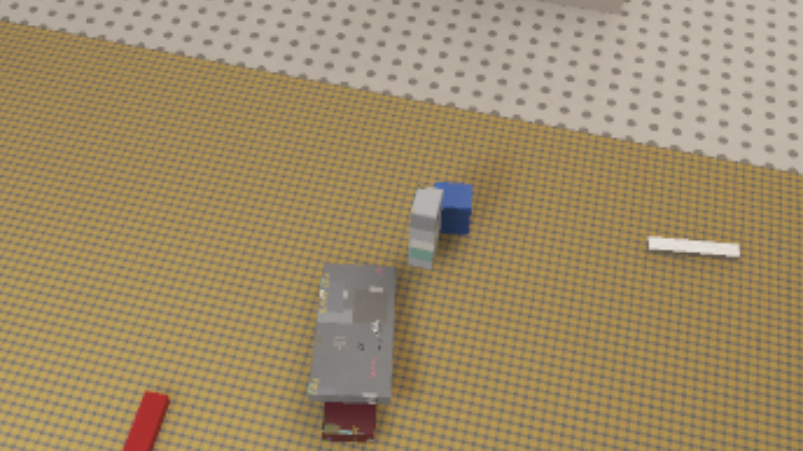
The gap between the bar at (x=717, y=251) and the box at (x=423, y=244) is 21.1 cm.
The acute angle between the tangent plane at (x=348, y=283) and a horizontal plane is 10 deg.
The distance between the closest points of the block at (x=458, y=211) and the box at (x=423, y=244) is 1.1 cm.
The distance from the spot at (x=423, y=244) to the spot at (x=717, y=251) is 29.9 cm.
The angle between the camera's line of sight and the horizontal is 55 deg.
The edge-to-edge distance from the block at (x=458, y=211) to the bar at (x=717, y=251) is 18.1 cm.
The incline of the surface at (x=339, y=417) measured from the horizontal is 0 deg.
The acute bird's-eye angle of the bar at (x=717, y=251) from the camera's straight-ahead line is 87 deg.
